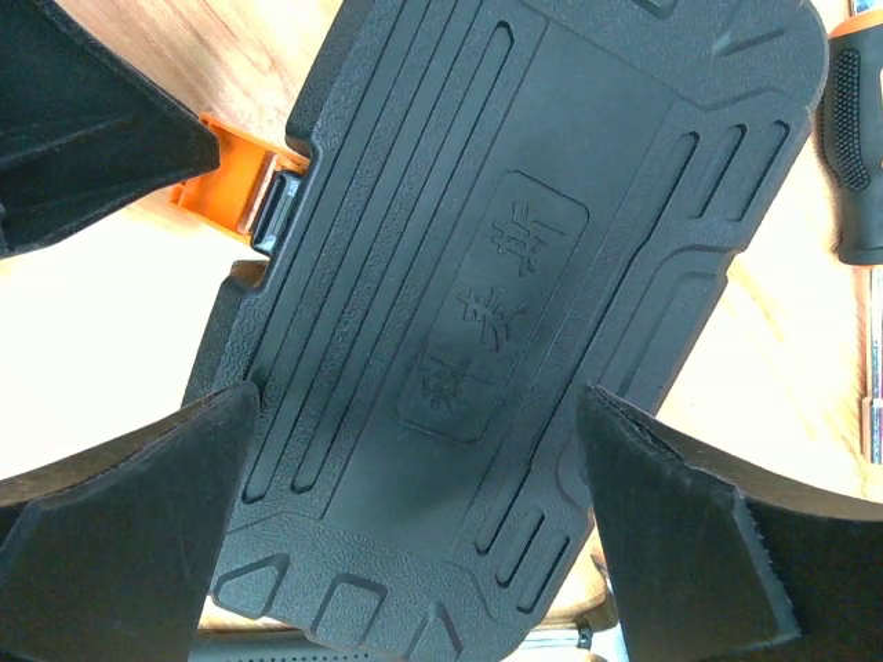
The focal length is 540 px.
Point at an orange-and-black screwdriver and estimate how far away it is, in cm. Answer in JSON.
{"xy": [853, 97], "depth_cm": 20.3}
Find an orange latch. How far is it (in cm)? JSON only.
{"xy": [225, 196], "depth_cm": 19.1}
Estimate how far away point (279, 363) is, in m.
0.150
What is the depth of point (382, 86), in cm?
13.9
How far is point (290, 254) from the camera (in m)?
0.144
